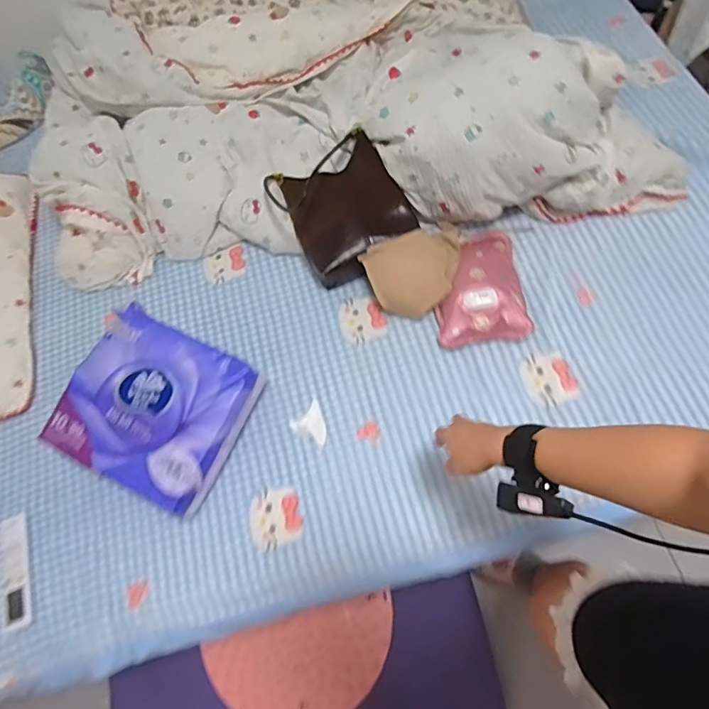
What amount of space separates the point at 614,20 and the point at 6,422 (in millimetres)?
1688

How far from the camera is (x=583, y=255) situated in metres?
0.984

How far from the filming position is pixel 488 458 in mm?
529

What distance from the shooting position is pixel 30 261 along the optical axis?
1.117m

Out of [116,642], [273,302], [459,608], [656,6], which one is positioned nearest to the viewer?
[116,642]

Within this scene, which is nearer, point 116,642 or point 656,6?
point 116,642

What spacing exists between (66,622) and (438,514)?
62.7 centimetres

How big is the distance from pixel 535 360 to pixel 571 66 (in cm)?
49.9

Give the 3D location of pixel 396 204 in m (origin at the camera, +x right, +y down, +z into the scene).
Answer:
(0.084, -0.297, 0.981)

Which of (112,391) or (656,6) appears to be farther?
(656,6)

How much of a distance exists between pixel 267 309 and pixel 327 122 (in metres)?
0.414

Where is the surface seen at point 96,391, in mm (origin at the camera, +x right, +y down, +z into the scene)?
(-436, 62, 836)

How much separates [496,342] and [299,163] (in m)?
0.558

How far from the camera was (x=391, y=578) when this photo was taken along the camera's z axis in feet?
2.651

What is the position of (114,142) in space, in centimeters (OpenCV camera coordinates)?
(-49.9, -44.1, 102.9)

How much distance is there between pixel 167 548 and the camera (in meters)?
0.842

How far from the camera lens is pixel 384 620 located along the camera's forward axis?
1153 millimetres

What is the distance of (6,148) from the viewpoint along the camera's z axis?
1300 millimetres

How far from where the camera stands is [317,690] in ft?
3.618

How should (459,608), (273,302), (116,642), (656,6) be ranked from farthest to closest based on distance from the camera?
(656,6)
(459,608)
(273,302)
(116,642)

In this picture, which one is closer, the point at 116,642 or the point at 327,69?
the point at 116,642

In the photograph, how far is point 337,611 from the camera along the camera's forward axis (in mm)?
1160

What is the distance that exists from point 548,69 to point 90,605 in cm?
116.4
